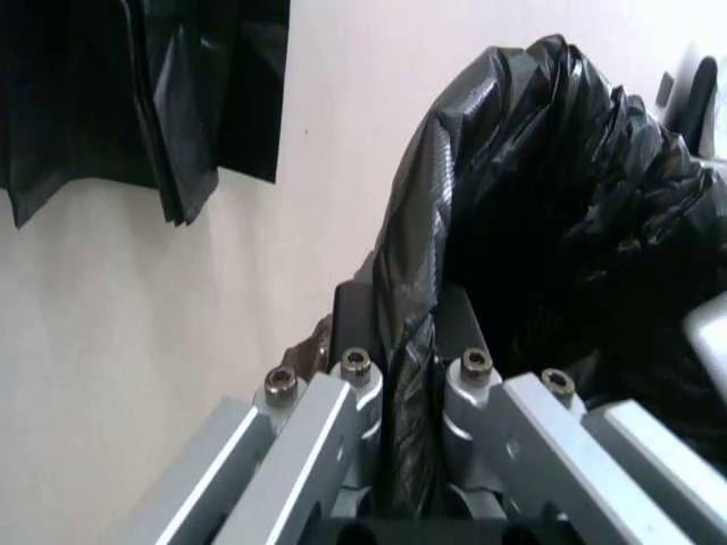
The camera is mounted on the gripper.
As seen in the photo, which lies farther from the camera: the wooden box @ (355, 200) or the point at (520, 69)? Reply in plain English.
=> I don't see the wooden box anywhere in the frame.
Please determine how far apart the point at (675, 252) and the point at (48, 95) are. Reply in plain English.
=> Approximately 41.3 centimetres.
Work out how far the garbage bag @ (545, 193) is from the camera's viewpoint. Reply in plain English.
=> 17.0 centimetres from the camera.
